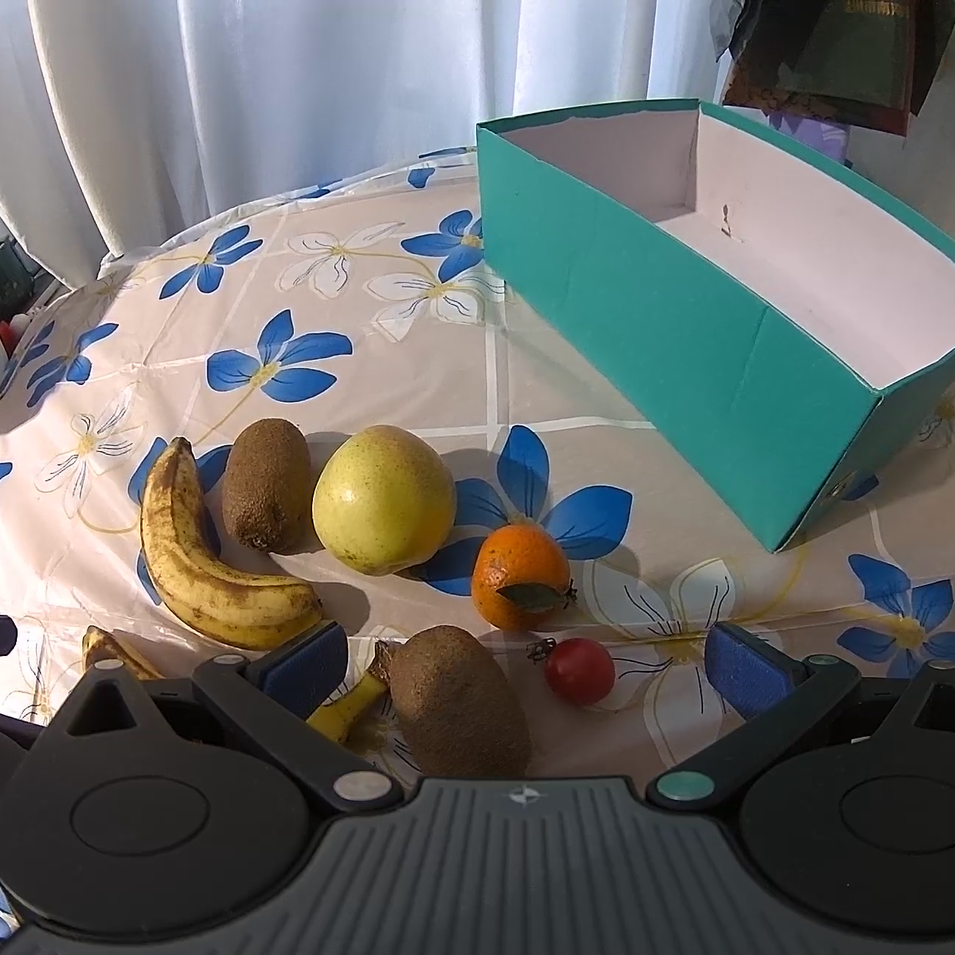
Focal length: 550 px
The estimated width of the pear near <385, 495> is 6 cm.
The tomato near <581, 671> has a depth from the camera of 20 cm.
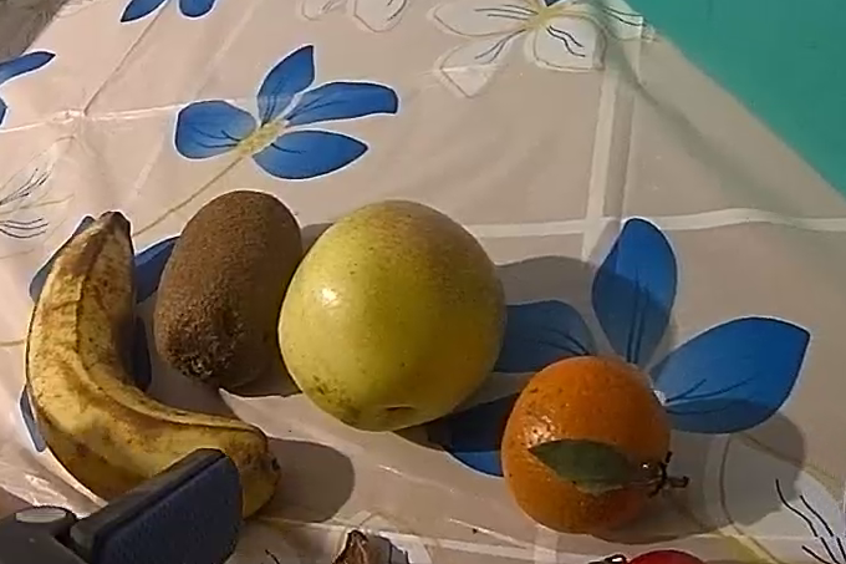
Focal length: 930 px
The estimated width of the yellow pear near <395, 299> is 6 cm.
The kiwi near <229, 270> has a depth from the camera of 27 cm.
